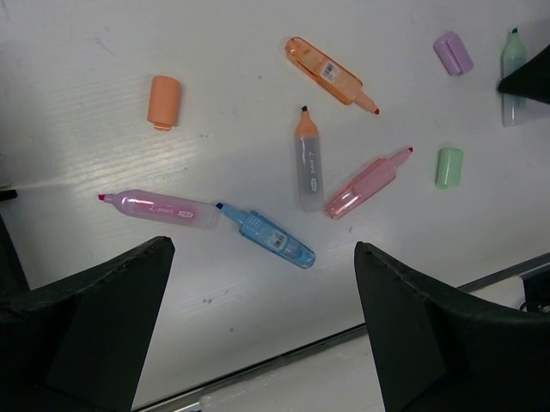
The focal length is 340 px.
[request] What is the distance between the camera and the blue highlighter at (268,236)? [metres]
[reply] 0.327 m
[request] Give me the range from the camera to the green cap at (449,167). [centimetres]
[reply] 36.4 cm
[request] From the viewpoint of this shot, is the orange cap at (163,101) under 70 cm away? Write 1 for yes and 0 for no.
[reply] 1
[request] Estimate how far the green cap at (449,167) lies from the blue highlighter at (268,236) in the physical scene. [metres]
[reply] 0.211 m
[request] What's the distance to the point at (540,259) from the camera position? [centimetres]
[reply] 42.2 cm
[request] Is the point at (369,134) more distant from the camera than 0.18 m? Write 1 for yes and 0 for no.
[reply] 1
